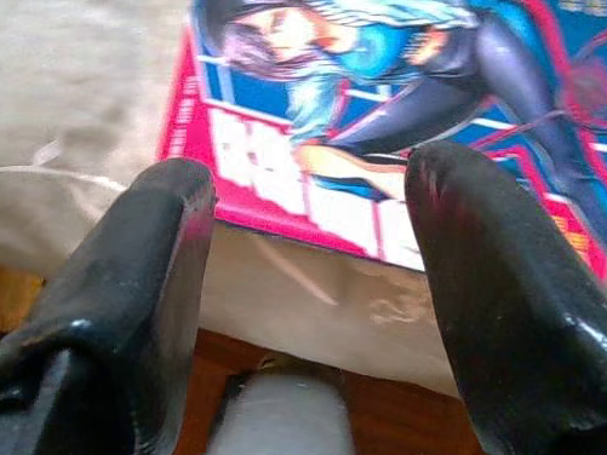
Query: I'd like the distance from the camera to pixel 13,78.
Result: Approximately 22.3 centimetres.
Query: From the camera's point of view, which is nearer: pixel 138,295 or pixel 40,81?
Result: Should be pixel 138,295.
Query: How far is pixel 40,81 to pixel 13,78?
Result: That's roughly 1.3 centimetres.
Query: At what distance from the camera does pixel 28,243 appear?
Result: Roughly 24.5 centimetres from the viewpoint.
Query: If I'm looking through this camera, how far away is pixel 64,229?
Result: I'd estimate 23.7 centimetres.
